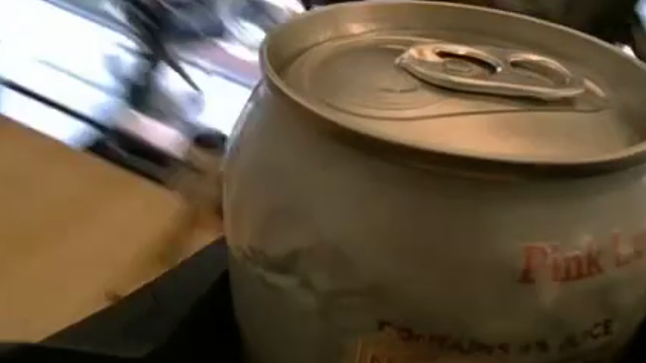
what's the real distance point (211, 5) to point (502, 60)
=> 2.560 m
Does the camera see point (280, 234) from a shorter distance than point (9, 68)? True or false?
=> true
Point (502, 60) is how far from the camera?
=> 0.079 m
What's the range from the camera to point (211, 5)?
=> 2.426 m
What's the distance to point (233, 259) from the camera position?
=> 0.078 m
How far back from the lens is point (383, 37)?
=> 0.085 m
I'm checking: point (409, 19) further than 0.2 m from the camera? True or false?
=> false
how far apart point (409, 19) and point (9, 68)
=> 2.940 m
